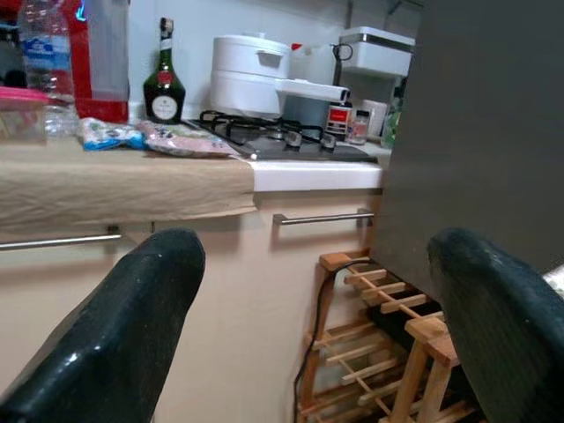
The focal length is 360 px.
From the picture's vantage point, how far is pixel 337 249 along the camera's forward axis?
0.693 meters

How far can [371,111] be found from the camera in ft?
3.376

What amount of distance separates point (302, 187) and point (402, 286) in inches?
9.42

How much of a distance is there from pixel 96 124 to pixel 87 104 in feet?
0.576

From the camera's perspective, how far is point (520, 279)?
70 millimetres

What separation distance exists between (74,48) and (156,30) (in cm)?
29.6

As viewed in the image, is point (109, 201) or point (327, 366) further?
point (327, 366)

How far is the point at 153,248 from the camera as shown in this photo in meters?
0.080

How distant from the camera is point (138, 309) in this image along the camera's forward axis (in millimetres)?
64

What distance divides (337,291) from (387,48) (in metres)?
0.781

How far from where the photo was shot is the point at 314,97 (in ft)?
2.656

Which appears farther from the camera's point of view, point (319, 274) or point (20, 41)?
point (319, 274)

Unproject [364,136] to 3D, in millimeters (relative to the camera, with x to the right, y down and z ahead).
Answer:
(219, -214, 988)

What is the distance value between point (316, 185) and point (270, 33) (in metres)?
0.639

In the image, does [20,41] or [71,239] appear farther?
[20,41]

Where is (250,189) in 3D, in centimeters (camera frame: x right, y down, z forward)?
(-5.0, -3.6, 52.7)

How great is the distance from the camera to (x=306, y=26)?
3.502 ft

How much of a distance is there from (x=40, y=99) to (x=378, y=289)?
564 mm

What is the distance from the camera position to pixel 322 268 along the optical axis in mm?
688

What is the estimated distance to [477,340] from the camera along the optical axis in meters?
0.078

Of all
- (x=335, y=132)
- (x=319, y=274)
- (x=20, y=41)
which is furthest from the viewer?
(x=335, y=132)

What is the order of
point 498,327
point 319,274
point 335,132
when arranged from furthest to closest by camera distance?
1. point 335,132
2. point 319,274
3. point 498,327

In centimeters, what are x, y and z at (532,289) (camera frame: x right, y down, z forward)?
(4.7, 1.4, 6.7)
